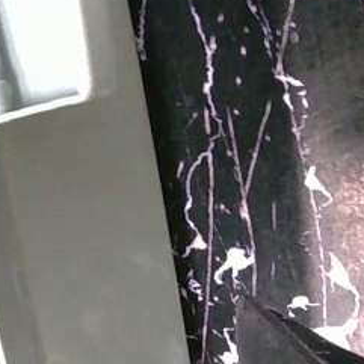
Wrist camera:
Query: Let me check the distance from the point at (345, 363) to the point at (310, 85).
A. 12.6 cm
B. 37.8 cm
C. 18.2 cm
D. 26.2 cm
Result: A.
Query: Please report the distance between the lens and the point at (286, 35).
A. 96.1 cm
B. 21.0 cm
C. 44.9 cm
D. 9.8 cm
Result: B.
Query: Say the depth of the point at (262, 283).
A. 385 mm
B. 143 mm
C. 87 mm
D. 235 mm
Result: D.
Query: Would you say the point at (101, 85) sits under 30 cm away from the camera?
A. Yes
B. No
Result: A.
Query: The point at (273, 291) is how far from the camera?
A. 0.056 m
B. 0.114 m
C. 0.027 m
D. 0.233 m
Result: D.
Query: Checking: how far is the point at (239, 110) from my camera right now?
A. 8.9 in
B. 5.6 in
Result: A.
